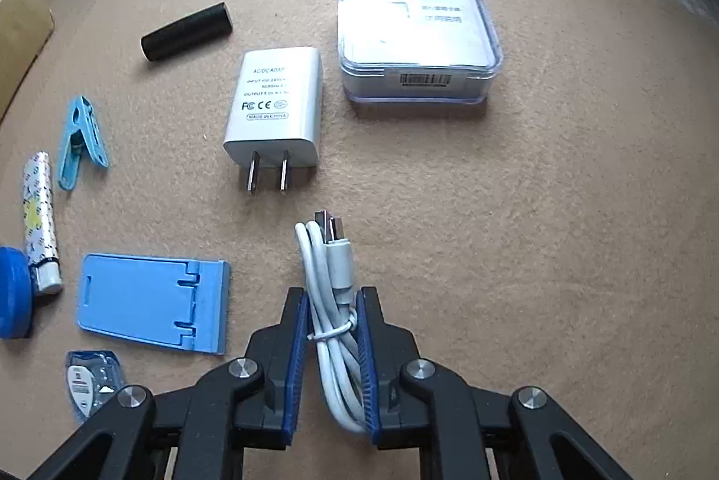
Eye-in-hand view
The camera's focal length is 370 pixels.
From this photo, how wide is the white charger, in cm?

3.5 cm

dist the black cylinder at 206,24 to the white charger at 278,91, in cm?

7.9 cm

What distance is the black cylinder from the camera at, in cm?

17.2 cm

